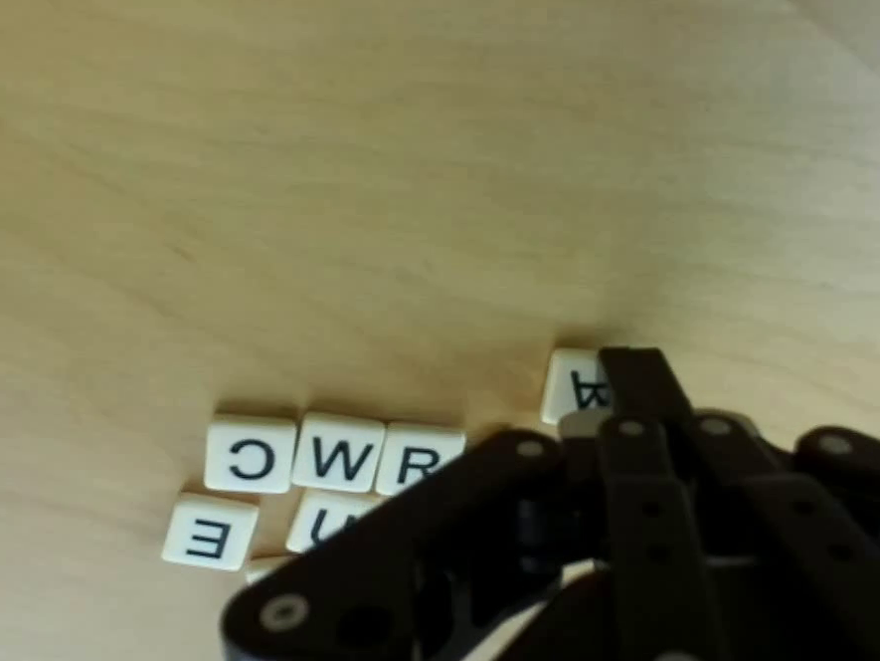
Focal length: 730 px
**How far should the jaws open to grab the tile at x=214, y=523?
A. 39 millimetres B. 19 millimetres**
B.

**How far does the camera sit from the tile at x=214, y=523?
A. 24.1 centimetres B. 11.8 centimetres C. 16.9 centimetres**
C.

